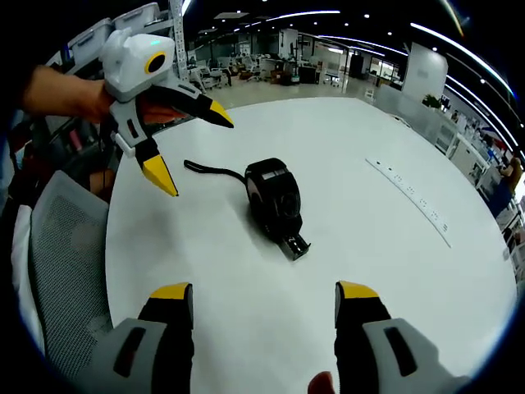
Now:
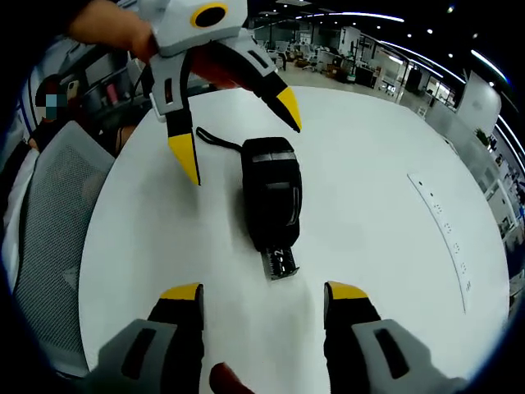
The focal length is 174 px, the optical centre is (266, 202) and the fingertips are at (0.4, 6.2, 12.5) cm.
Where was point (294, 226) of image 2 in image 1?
[298, 217]
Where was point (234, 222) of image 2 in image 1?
[249, 228]
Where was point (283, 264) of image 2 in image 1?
[298, 246]
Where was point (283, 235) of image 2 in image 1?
[291, 226]
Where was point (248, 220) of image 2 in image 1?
[261, 223]
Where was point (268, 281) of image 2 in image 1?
[291, 262]
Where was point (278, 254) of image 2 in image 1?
[292, 241]
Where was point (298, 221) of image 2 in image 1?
[299, 214]
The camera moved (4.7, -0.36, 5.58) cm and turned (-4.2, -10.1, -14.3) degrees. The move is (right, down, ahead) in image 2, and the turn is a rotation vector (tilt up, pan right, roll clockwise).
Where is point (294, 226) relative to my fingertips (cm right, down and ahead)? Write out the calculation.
In image 1: (298, 217)
Lens distortion: small
Corrected for the turn = (298, 217) rotated by (4.2, 10.1, 14.3) degrees = (327, 216)
Disparity in x = 327 − 294 = 33 px
Pixels from centre = 327 − 266 = 61 px
Depth = (focal length × move right − pixels from centre × move ahead) ÷ disparity = (174 × 4.7 − 61 × 5.58) ÷ 33 = (817.8 − 340.38) ÷ 33 = 477.42 ÷ 33 = 14.5 cm
Right of the camera = (x − centre x) × depth ÷ focal length = (294 − 266) × 14.5 ÷ 174 = 2.3 cm
Down from the camera = (y − centre y) × depth ÷ focal length = (226 − 202) × 14.5 ÷ 174 = 2.0 cm
From the fingertips = (right, down, depth) − fingertips = (2.3, 2.0, 14.5) − (0.4, 6.2, 12.5) = (1.9, -4.2, 2.0) cm
Is that point where the fingertips would close? no
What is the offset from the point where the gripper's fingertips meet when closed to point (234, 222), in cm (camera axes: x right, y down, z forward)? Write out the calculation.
In image 1: (249, 228)
Lens distortion: small
Corrected for the turn = (249, 228) rotated by (4.2, 10.1, 14.3) degrees = (275, 214)
Disparity in x = 275 − 234 = 41 px
Pixels from centre = 275 − 266 = 9 px
Depth = (focal length × move right − pixels from centre × move ahead) ÷ disparity = (174 × 4.7 − 9 × 5.58) ÷ 41 = (817.8 − 50.22) ÷ 41 = 767.58 ÷ 41 = 18.7 cm
Right of the camera = (x − centre x) × depth ÷ focal length = (234 − 266) × 18.7 ÷ 174 = -3.4 cm
Down from the camera = (y − centre y) × depth ÷ focal length = (222 − 202) × 18.7 ÷ 174 = 2.1 cm
From the fingertips = (right, down, depth) − fingertips = (-3.4, 2.1, 18.7) − (0.4, 6.2, 12.5) = (-3.8, -4.1, 6.2) cm
Is that point where the fingertips would close? no
